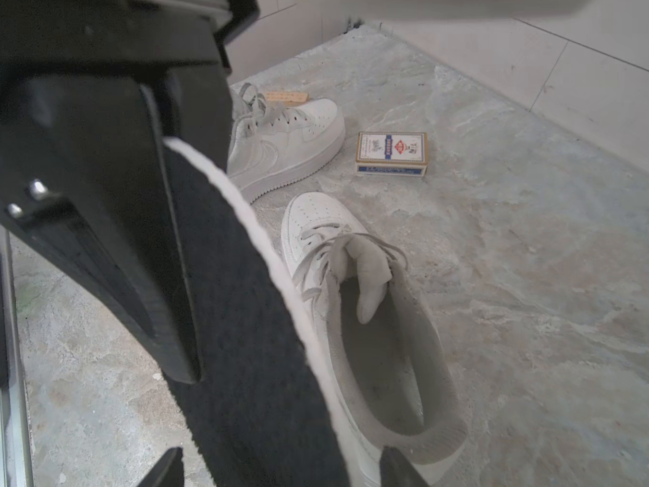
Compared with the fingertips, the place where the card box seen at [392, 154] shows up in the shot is higher.
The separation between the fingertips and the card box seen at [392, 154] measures 42 cm.
